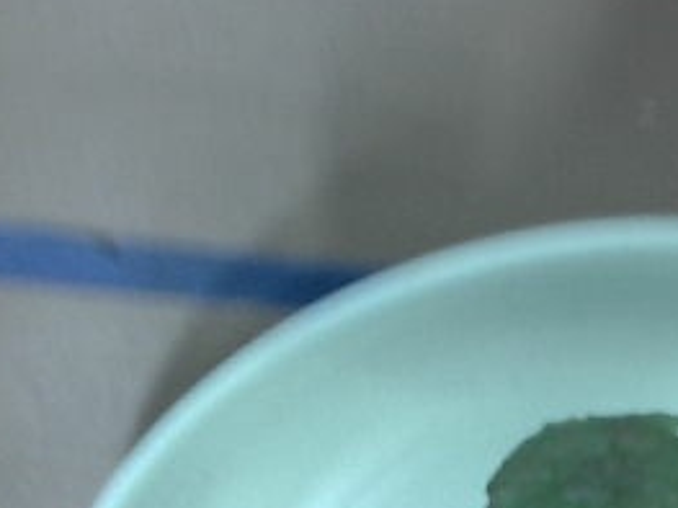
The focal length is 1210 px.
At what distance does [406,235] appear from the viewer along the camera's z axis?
0.646 ft

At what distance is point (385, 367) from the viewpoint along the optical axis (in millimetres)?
187

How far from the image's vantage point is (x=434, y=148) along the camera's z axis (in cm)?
19.1

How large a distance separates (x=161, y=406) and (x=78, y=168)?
0.043 metres

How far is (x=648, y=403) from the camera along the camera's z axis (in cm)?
19.7

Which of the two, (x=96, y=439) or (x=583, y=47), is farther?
(x=96, y=439)

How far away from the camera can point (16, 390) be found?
213mm

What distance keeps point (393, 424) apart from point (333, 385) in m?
0.016

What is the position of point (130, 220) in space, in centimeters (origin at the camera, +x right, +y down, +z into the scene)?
(-3.3, -0.5, 20.1)

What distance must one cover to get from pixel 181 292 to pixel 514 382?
0.056m

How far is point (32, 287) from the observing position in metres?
0.206

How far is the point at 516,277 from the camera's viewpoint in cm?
17.3

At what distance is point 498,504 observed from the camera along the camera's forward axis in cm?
14.2

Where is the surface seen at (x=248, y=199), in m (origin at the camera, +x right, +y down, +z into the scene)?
(-0.014, -0.008, 0.197)

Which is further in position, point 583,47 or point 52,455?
point 52,455

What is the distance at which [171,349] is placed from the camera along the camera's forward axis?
0.682ft

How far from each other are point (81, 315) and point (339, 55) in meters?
0.062

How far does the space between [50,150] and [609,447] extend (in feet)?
0.336

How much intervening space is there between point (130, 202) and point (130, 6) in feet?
0.101

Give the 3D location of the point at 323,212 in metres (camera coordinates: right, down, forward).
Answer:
(-0.002, -0.007, 0.197)
